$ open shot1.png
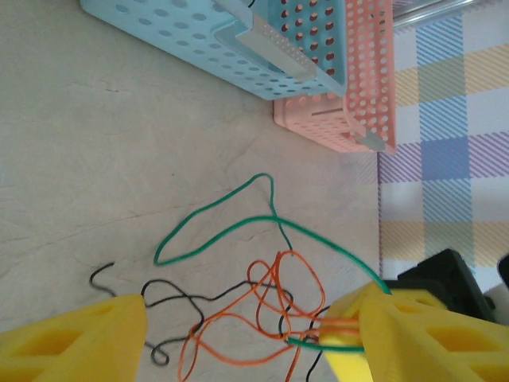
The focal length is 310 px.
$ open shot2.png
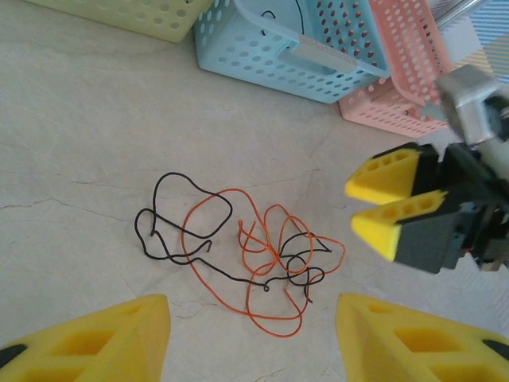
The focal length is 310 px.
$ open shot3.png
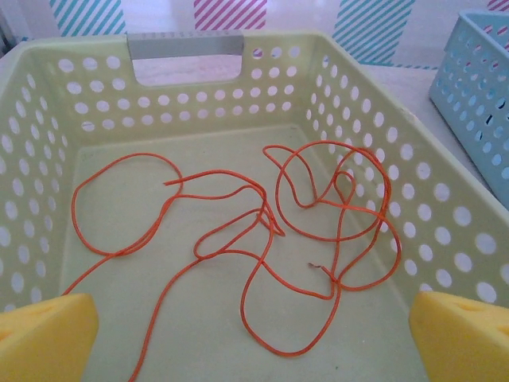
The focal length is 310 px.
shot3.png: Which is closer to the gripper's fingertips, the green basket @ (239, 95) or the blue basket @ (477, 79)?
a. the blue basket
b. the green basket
b
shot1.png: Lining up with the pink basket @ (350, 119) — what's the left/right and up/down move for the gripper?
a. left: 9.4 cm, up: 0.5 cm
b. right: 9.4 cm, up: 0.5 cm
b
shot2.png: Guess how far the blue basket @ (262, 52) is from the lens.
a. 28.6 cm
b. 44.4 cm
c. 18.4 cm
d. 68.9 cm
a
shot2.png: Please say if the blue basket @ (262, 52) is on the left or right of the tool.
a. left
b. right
b
